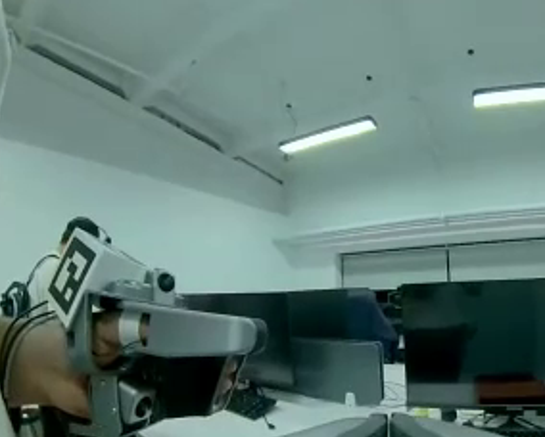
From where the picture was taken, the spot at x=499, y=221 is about nine feet away.
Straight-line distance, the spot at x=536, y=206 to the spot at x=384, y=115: seven feet.
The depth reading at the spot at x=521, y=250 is nine feet.
